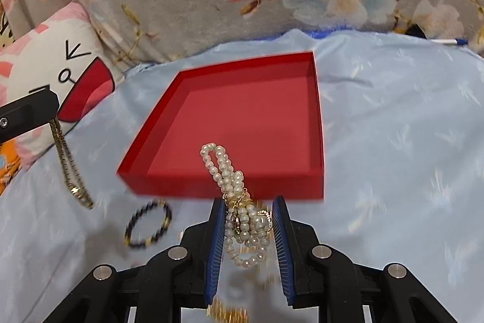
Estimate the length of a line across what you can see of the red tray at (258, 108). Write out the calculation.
Real size ≈ 25.3 cm
Edges: (140, 129), (321, 125)
Apparent size = sqrt((321 - 140)^2 + (129 - 125)^2) = 181 px
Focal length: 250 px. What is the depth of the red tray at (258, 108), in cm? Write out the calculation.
Depth = focal length * real size / apparent size = 250 * 25.3 / 181 = 34.9 cm
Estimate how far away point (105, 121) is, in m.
0.483
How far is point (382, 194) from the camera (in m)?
0.231
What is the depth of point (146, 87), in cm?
50.7
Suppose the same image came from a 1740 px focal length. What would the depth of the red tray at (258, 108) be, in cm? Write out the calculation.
Depth = focal length * real size / apparent size = 1740 * 25.3 / 181 = 243.2 cm
